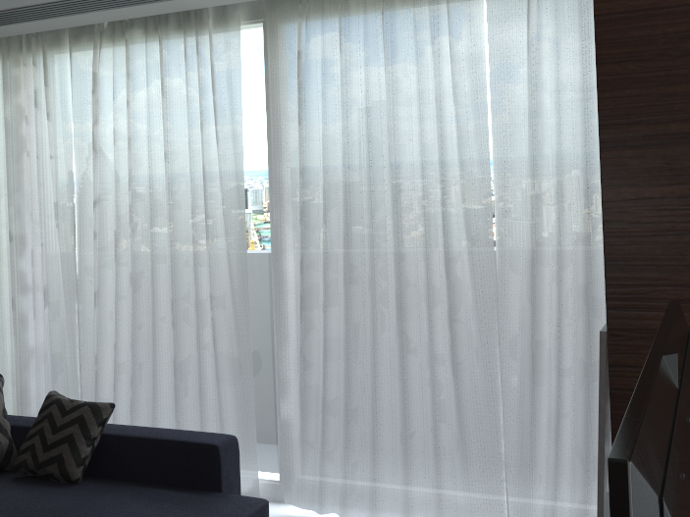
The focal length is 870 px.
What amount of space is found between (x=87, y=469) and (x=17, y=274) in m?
1.45

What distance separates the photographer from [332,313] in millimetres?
4253

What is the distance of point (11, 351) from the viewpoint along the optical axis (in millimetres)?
5168

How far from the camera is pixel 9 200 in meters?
5.00

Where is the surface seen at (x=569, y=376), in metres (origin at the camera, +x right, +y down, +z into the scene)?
(0.98, 0.51, 3.85)

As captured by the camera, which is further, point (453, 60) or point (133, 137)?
point (133, 137)

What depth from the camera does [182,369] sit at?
464 cm

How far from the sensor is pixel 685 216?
2.02 meters

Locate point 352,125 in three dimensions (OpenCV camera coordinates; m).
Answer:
(0.04, -0.64, 4.10)

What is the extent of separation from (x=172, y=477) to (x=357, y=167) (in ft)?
5.41

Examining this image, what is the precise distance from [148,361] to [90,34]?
6.06 ft

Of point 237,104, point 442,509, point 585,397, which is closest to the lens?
point 585,397

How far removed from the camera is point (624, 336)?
209 cm

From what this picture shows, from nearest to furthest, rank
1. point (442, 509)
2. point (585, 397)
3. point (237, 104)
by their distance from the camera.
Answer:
point (585, 397)
point (442, 509)
point (237, 104)

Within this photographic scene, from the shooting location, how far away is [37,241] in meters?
5.00

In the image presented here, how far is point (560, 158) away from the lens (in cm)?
375

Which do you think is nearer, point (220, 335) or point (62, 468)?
point (62, 468)

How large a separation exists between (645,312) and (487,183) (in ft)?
6.15

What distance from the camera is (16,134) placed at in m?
5.00

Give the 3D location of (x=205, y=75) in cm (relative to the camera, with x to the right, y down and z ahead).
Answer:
(-73, -96, 445)

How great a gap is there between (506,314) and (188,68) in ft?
6.81

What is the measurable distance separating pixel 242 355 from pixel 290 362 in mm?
289

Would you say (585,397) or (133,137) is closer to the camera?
(585,397)
